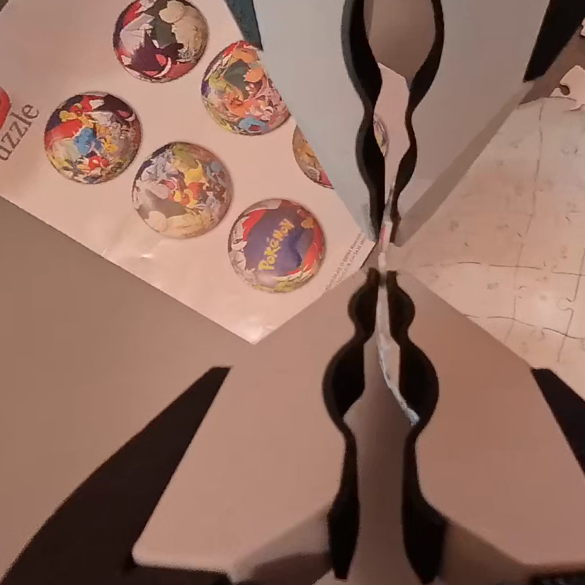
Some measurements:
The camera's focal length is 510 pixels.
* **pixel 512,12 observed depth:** 95 millimetres
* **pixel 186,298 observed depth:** 249 millimetres
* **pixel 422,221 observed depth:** 146 millimetres
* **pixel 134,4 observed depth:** 275 millimetres
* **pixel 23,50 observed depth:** 278 millimetres
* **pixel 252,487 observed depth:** 74 millimetres
